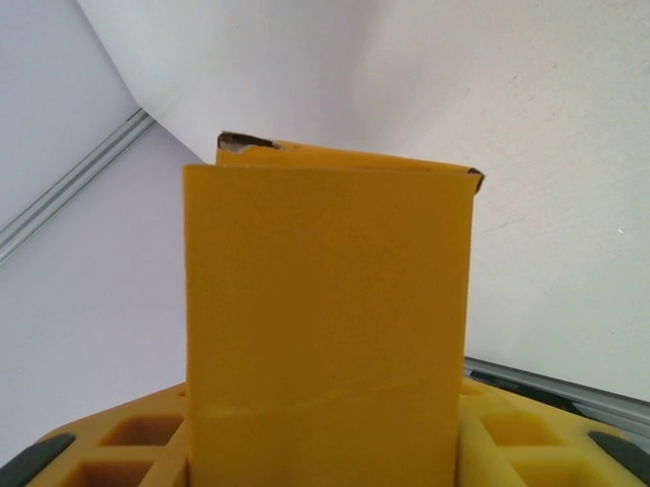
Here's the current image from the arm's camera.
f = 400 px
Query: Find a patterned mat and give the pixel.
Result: No patterned mat in view, so I can't say.
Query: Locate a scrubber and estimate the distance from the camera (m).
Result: I don't see the scrubber anywhere in the frame.
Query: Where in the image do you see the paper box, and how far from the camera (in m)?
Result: (325, 325), 0.059 metres
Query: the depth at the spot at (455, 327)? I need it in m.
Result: The depth is 0.062 metres.
